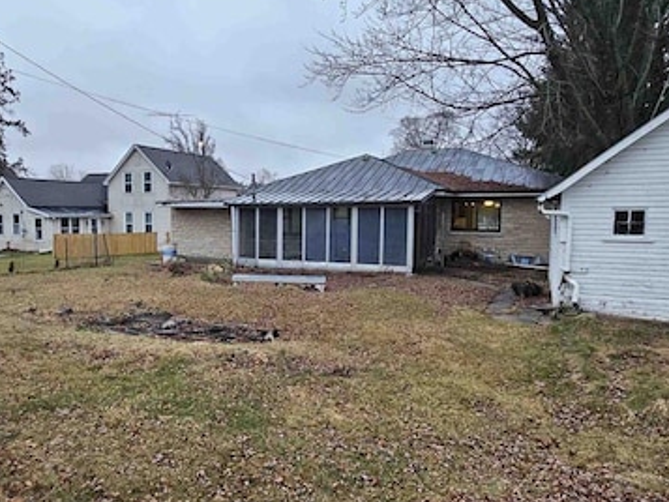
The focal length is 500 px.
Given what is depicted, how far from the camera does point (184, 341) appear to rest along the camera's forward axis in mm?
7849

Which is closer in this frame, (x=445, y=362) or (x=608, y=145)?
(x=445, y=362)

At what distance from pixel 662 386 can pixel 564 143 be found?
29.5ft

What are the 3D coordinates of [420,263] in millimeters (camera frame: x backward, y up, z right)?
(-16561, -396, 2599)

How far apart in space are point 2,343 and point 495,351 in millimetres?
7558

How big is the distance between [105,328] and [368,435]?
19.0 ft

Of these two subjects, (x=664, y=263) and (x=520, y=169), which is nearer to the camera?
(x=664, y=263)

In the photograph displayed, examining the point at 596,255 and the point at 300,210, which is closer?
the point at 596,255

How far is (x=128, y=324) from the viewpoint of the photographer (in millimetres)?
8917

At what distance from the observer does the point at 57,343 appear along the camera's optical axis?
7257 millimetres

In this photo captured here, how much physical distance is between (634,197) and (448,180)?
961 centimetres

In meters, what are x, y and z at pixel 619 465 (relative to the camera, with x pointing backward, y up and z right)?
(-4.68, -1.83, 2.37)

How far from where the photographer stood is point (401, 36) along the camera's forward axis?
43.5ft

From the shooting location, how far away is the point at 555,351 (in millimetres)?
8066

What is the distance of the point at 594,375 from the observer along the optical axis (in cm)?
699

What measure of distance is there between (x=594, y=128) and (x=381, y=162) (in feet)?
23.4

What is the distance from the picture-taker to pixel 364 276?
15568mm

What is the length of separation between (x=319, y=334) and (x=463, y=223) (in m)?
11.9

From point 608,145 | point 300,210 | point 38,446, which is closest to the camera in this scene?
point 38,446

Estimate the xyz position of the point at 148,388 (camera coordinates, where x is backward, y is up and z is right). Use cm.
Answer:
(-559, -161, -219)

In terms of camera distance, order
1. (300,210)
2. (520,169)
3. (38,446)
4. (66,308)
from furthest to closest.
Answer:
(520,169)
(300,210)
(66,308)
(38,446)

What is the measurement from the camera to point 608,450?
4.96 metres

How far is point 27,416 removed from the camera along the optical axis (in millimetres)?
4688
